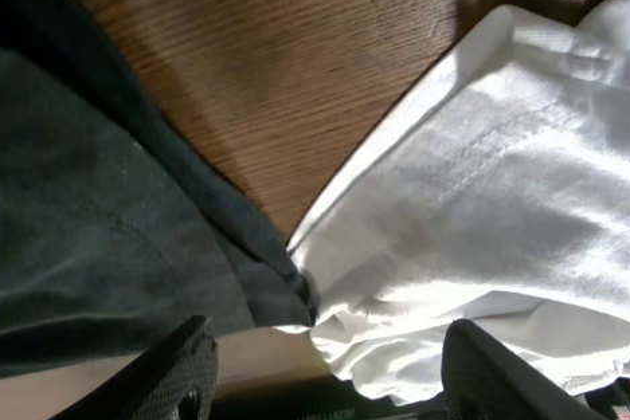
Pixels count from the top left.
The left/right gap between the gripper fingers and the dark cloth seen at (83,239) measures 8 cm left.
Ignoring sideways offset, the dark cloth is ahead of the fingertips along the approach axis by 4 cm.
